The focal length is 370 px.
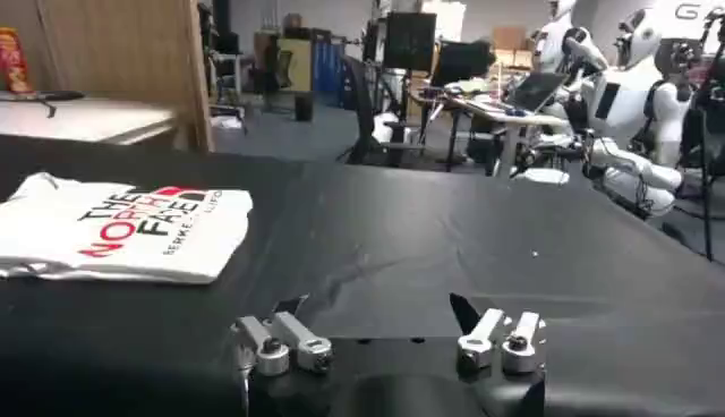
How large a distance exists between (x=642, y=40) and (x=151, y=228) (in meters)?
2.10

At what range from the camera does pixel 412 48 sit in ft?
7.72

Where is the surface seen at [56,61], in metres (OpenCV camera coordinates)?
(-1.212, -0.594, 1.433)

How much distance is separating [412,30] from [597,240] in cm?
213.1

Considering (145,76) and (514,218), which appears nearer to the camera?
(514,218)

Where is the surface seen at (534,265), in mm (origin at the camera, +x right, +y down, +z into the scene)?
(218, 67, 474)

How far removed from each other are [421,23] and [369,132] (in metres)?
0.97

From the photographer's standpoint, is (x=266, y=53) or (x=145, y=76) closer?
(x=145, y=76)

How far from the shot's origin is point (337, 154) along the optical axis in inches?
160.26

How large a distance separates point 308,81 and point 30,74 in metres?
6.02

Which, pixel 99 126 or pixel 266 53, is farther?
pixel 266 53

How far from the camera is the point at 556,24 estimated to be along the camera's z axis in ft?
8.80

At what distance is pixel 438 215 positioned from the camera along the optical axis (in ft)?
1.96

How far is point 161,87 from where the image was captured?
5.053ft

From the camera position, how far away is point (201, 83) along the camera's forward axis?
1176 mm

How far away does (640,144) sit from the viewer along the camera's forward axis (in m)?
1.73

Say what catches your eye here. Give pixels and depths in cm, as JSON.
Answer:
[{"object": "T-shirt", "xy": [119, 226], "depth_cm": 42.4}]

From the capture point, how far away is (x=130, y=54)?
1470 millimetres
